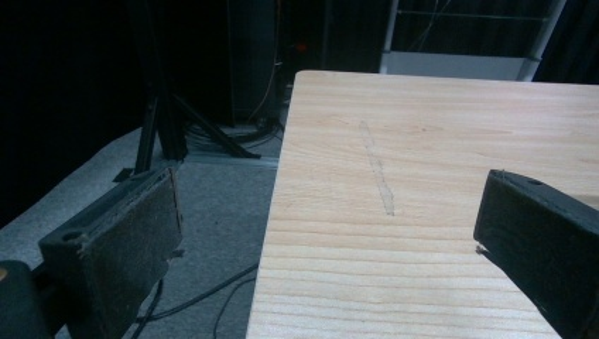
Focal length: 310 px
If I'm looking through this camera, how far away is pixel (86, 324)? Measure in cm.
about 6 cm

